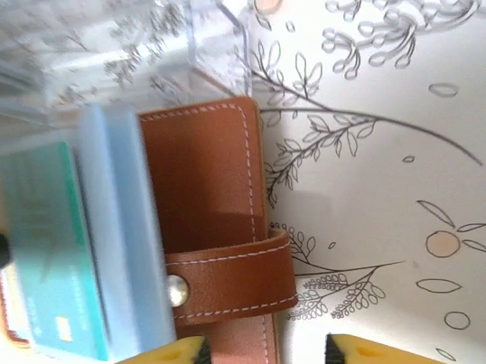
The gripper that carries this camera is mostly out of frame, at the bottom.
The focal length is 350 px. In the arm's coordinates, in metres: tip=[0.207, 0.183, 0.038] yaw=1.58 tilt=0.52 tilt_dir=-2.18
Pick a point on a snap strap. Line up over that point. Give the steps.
Snap strap: at (235, 282)
Where the gripper would land: (304, 310)
Gap right in the image ≈ -0.013 m
Gap up in the image ≈ 0.016 m
Image right, in the arm's axes = (cos(yaw), sin(yaw)) = (cos(1.58), sin(1.58)) = (-0.009, 1.000)
Image up, in the arm's axes = (-sin(yaw), cos(yaw)) = (-1.000, -0.009)
Move = gap right × image right + gap up × image up = -0.013 × (-0.009, 1.000) + 0.016 × (-1.000, -0.009) = (-0.016, -0.013) m
Goal = tip + move = (0.207, 0.183) + (-0.016, -0.013) = (0.191, 0.170) m
Length of the move = √((-0.016)² + (-0.013)²) = 0.021 m
Lined up to begin with (within 0.02 m)? 0.021 ≥ 0.02, so no
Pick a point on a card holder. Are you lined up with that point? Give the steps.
Card holder: at (210, 172)
Where the gripper would land: (304, 310)
Gap right in the image ≈ -0.025 m
Gap up in the image ≈ 0.047 m
Image right, in the arm's axes = (cos(yaw), sin(yaw)) = (cos(1.58), sin(1.58)) = (-0.009, 1.000)
Image up, in the arm's axes = (-sin(yaw), cos(yaw)) = (-1.000, -0.009)
Move = gap right × image right + gap up × image up = -0.025 × (-0.009, 1.000) + 0.047 × (-1.000, -0.009) = (-0.047, -0.025) m
Goal = tip + move = (0.207, 0.183) + (-0.047, -0.025) = (0.160, 0.158) m
Length of the move = √((-0.047)² + (-0.025)²) = 0.053 m
Lined up (within 0.02 m)? 0.053 ≥ 0.02, so no
